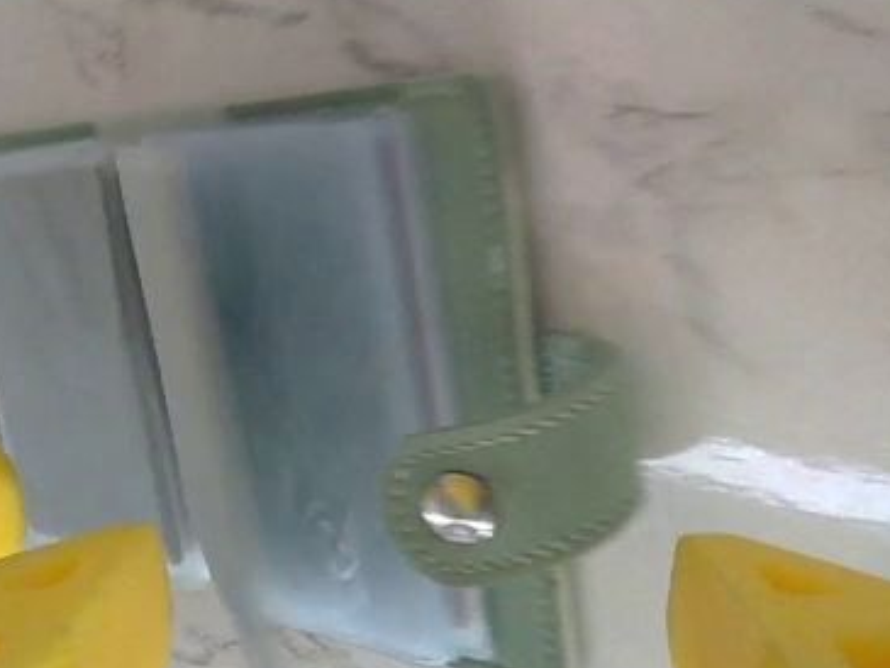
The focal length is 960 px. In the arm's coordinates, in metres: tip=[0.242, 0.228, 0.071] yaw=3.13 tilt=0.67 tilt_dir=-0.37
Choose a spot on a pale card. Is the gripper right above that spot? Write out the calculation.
Pale card: at (67, 347)
Where the gripper would land: (612, 428)
Gap right in the picture ≈ -0.127 m
Gap up in the picture ≈ -0.017 m (as if seen from straight overhead; perspective puts the point's pixel above the landing spot)
Picture right, in the arm's axes = (cos(yaw), sin(yaw)) = (cos(3.13), sin(3.13)) = (-1.000, 0.012)
Picture up, in the arm's axes = (-sin(yaw), cos(yaw)) = (-0.012, -1.000)
Move = gap right · picture right + gap up · picture up = -0.127 · (-1.000, 0.012) + (-0.017) · (-0.012, -1.000) = (0.127, 0.015) m
Goal = tip + move = (0.242, 0.228) + (0.127, 0.015) = (0.369, 0.243) m
Length of the move = √(0.127² + 0.015²) = 0.128 m
Lined up (within 0.02 m)? 0.128 ≥ 0.02, so no
